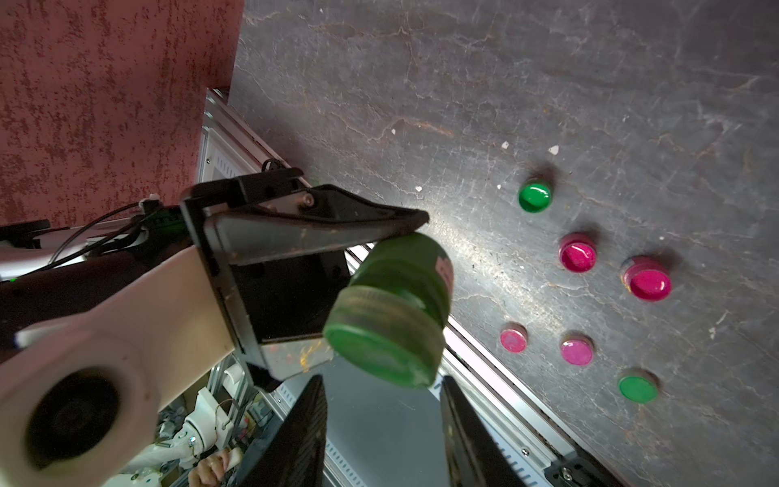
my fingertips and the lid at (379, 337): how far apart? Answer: around 0.040 m
